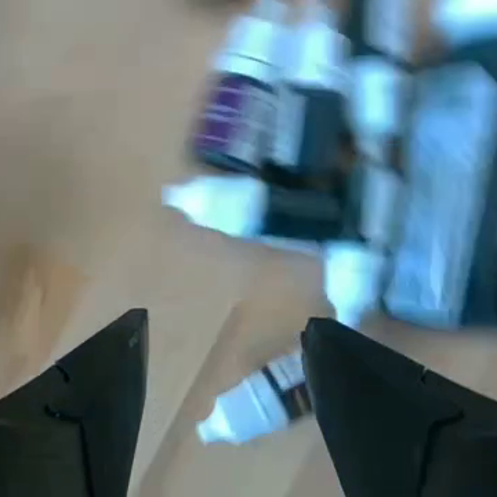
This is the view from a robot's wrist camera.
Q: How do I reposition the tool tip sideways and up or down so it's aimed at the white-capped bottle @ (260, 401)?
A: Right by 1.2 cm, down by 3.2 cm
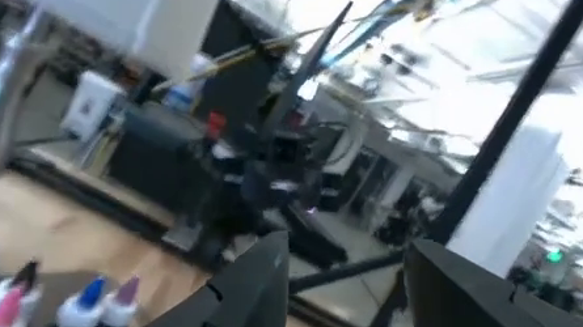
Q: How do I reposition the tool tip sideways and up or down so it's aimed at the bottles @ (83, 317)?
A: Left by 20.6 cm, down by 17.9 cm
